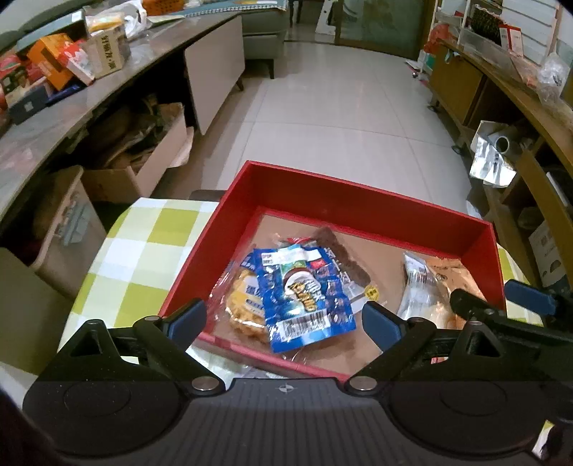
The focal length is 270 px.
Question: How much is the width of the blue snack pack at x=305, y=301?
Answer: Roughly 7 cm

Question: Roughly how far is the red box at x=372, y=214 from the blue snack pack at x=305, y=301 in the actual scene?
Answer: Roughly 13 cm

